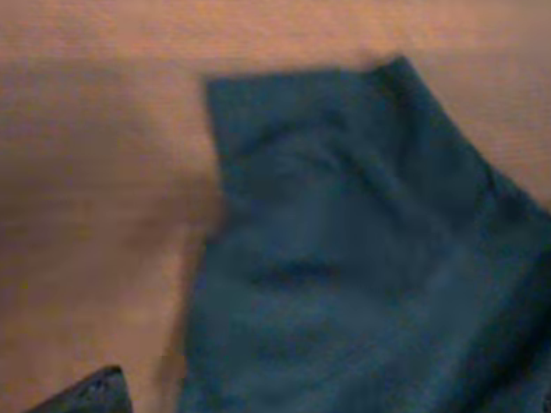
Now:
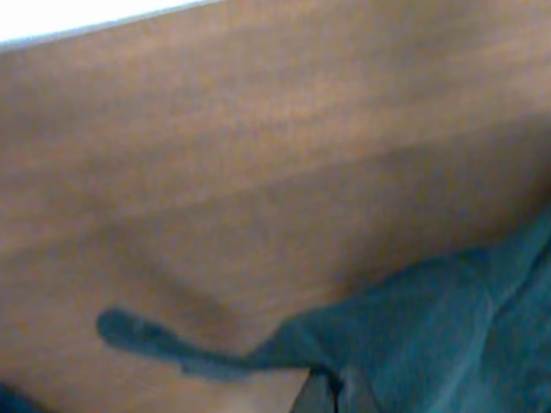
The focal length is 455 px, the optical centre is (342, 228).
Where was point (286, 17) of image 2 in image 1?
out of view
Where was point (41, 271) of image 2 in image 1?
out of view
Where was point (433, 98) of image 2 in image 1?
[546, 4]
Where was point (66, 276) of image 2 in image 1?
[5, 113]
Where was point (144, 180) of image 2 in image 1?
[155, 15]
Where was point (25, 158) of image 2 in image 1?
out of view
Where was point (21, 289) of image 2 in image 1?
out of view
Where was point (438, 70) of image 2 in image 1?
out of view
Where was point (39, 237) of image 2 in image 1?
out of view
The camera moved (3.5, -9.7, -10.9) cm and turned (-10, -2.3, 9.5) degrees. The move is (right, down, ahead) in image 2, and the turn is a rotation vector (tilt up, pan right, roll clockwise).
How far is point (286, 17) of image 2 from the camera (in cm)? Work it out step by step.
Match in image 1: out of view, so can't triangulate
Depth: about 33.9 cm
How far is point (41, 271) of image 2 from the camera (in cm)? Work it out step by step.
Match in image 1: out of view, so can't triangulate
Depth: about 31.1 cm
